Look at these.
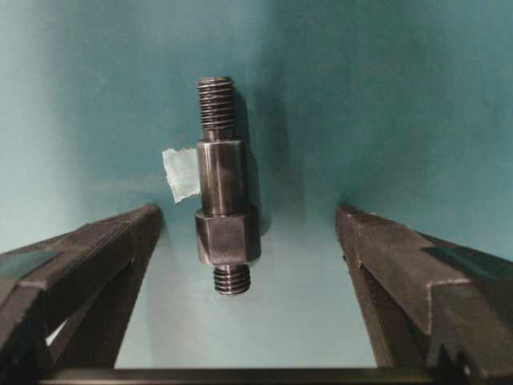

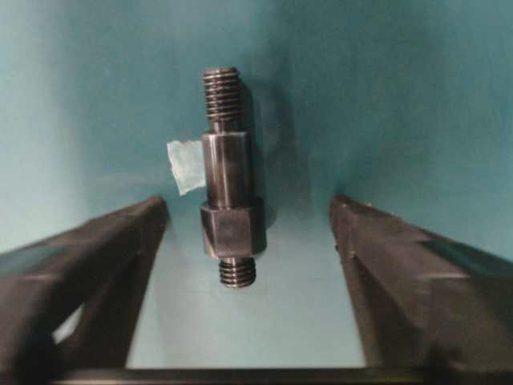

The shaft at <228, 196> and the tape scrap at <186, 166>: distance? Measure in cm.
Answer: 2.0
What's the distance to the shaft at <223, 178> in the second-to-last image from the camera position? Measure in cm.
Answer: 15.1
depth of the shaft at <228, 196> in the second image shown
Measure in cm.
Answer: 14.6
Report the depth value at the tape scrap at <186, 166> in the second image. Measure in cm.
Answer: 15.8
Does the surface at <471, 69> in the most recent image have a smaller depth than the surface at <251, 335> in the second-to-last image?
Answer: Yes
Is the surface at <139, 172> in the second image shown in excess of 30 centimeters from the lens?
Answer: No
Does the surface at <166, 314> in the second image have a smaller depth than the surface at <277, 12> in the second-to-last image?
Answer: No
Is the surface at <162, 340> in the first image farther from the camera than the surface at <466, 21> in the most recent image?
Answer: Yes
